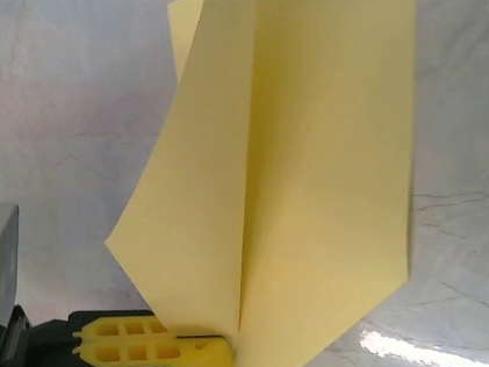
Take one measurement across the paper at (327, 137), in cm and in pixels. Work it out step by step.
Real size ≈ 13.3 cm
Opposite edges: (206, 327), (414, 2)
Size in pixels = sqrt((414 - 206)^2 + (327 - 2)^2) = 386 px
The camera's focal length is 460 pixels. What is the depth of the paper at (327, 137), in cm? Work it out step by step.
Depth = focal length * real size / size in pixels = 460 * 13.3 / 386 = 15.8 cm
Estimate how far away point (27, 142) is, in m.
0.353
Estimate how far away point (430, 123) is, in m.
0.124
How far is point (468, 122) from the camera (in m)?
0.117
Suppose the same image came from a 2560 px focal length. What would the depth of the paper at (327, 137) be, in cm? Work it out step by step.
Depth = focal length * real size / size in pixels = 2560 * 13.3 / 386 = 88.2 cm
